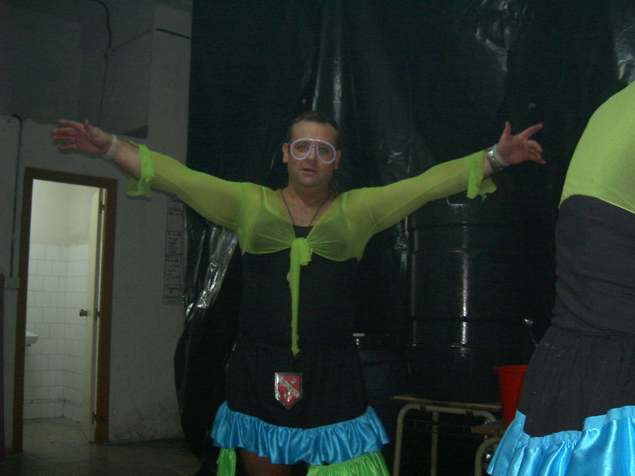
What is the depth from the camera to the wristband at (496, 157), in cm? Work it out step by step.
Edge pixels: (489, 147), (501, 170)
True size parallel to the image plane ≈ 7.9 cm
Size in the image = sqrt((501 - 489)^2 + (170 - 147)^2) = 26 px
Focal length ≈ 710 px
Distance from the camera = focal length * true size / size in the image = 710 * 7.9 / 26 = 215.7 cm
